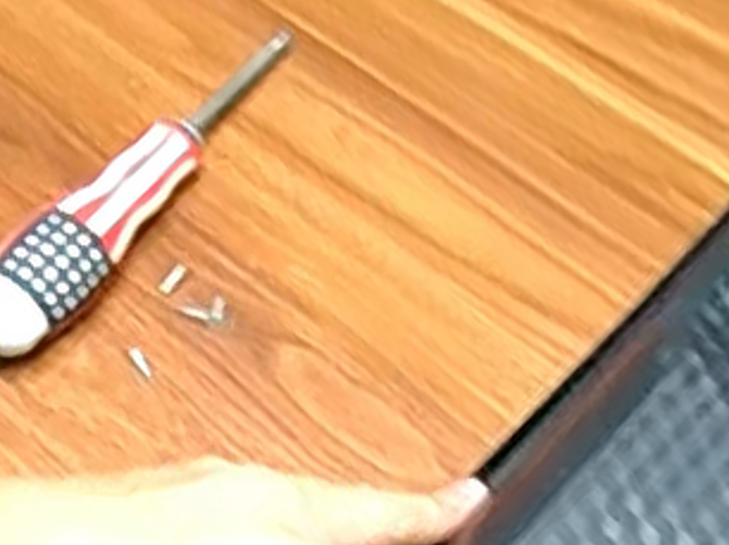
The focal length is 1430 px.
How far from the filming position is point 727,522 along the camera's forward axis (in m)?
0.420

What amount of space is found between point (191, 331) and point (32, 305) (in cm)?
6.0

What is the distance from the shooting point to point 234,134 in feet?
1.847

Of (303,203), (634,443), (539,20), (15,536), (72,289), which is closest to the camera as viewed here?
(15,536)

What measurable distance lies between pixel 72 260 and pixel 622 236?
0.664 feet

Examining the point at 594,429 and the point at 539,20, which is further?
the point at 539,20

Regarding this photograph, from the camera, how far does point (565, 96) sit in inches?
23.02

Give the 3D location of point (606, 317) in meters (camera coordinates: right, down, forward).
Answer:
(0.085, 0.016, 0.518)

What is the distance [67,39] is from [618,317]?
250 mm

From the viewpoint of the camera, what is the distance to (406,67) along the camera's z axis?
59.2cm

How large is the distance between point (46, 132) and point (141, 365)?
0.119 meters

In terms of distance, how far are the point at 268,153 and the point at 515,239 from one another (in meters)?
0.101

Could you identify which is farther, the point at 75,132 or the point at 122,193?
the point at 75,132

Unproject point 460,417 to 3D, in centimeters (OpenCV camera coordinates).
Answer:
(3.3, 5.0, 49.7)

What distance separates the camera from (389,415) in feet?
1.638

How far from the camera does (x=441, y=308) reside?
0.526 meters

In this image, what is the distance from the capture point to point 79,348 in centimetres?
50.5

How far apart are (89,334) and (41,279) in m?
0.031

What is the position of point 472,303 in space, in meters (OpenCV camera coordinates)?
(0.039, 0.011, 0.526)

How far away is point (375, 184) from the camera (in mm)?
557

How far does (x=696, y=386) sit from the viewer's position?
44.6 cm

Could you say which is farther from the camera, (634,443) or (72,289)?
(72,289)

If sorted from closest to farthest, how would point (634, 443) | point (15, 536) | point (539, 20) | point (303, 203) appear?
point (15, 536) → point (634, 443) → point (303, 203) → point (539, 20)
